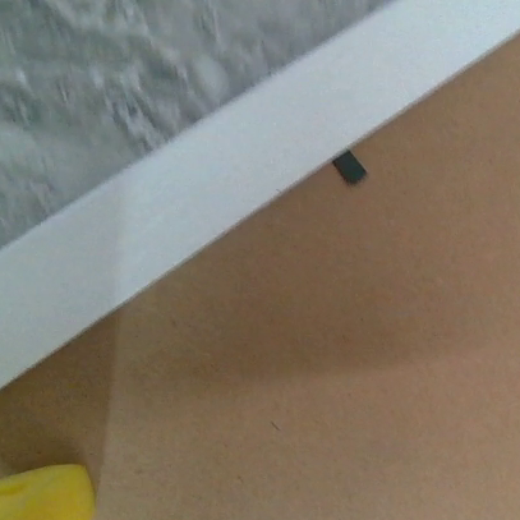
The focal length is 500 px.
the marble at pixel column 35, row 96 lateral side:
left
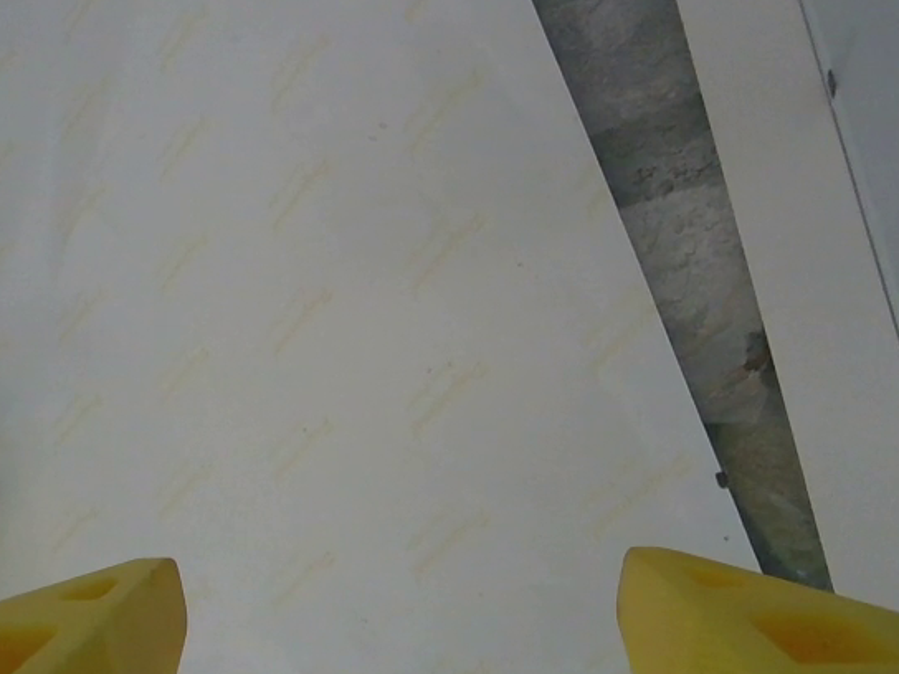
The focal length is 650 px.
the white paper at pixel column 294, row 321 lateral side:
left
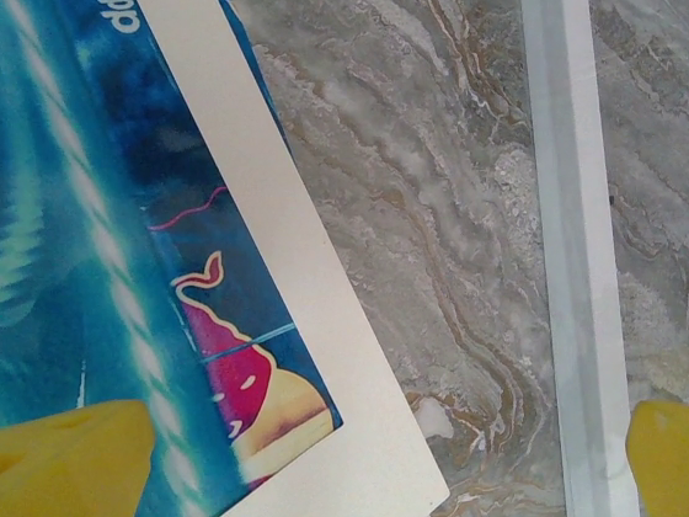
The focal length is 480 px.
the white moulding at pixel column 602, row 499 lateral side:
right
